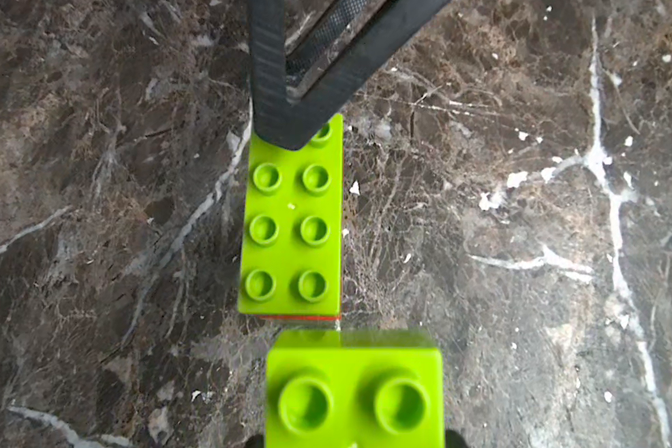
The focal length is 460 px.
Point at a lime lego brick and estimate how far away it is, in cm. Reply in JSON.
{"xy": [357, 422], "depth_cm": 7.8}
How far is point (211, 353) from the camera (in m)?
0.256
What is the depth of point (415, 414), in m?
0.078
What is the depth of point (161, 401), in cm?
24.8
